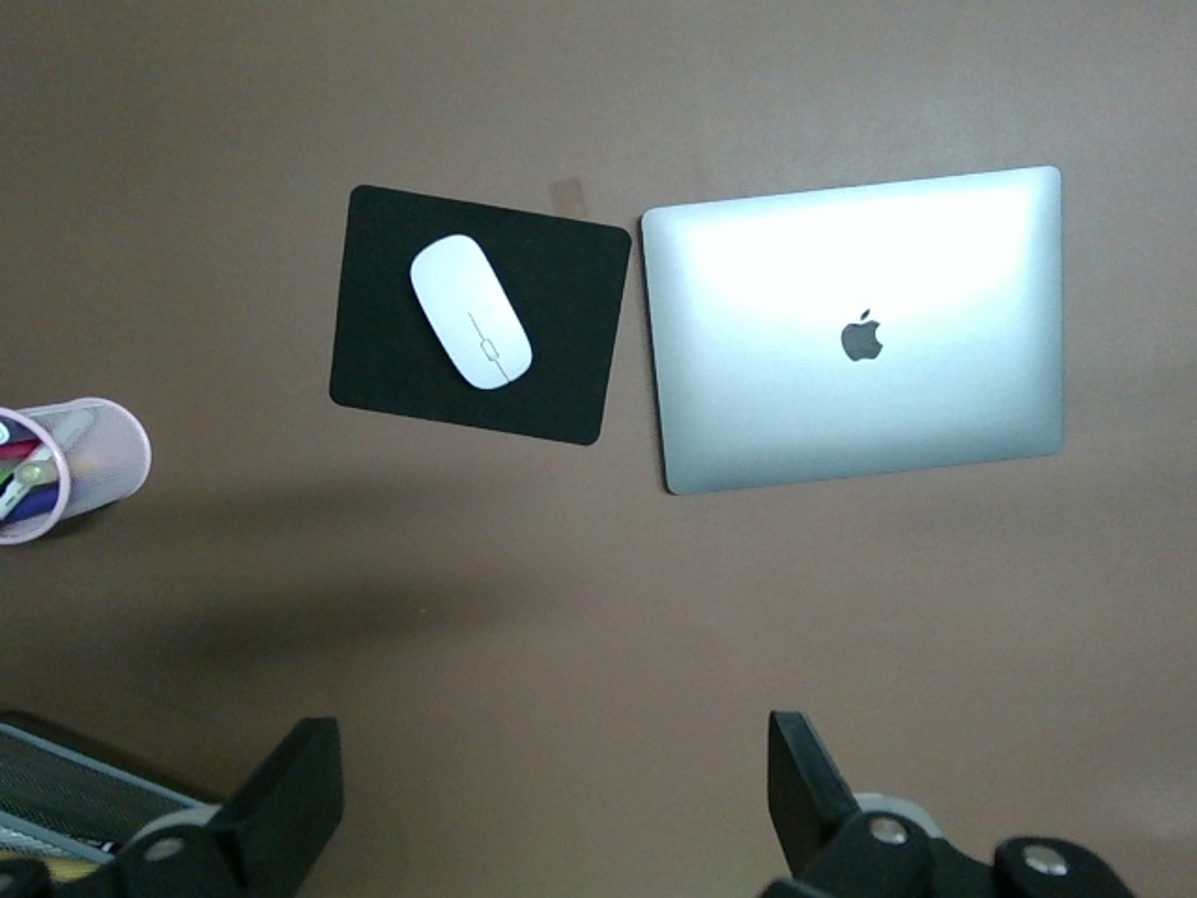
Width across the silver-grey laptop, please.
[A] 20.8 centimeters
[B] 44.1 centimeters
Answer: [A]
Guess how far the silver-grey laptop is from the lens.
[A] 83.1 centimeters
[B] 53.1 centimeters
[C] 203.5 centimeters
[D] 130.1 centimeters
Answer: [B]
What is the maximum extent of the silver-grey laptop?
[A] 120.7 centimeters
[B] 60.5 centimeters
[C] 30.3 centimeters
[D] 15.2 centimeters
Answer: [C]
